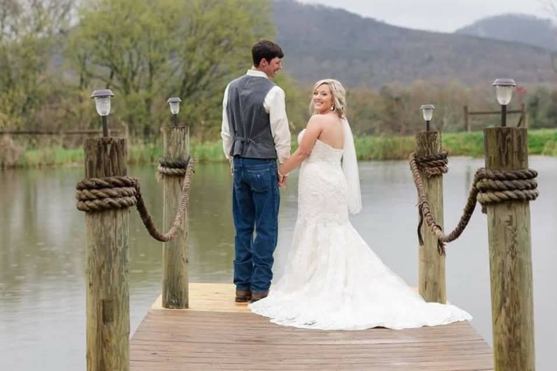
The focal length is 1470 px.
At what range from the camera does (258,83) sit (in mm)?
8524

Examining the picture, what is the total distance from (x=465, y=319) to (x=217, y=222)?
10449mm

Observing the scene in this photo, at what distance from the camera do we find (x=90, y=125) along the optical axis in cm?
4304

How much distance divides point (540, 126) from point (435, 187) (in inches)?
1800

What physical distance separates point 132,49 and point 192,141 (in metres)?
6.34

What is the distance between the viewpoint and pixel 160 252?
14900 millimetres

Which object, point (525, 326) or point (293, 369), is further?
point (293, 369)

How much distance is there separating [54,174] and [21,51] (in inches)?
519

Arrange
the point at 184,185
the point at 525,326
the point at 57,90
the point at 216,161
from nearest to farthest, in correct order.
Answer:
the point at 525,326, the point at 184,185, the point at 216,161, the point at 57,90

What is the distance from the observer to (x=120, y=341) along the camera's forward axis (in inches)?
219

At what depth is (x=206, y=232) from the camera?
16.9 meters

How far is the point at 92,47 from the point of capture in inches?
1745

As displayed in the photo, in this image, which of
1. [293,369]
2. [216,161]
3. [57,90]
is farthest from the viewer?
[57,90]

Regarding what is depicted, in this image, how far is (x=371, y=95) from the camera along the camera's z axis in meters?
54.3

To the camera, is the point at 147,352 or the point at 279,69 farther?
the point at 279,69

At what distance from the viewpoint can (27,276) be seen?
1277cm

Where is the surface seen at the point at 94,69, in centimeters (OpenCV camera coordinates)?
(-581, -365, 4624)

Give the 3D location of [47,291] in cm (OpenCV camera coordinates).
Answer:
(-184, 85, 1167)

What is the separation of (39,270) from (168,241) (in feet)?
17.6

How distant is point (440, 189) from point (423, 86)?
174 feet

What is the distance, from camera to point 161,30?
44.1 meters

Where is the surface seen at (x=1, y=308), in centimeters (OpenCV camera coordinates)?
(-202, 89, 1067)

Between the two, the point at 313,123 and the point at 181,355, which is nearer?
the point at 181,355
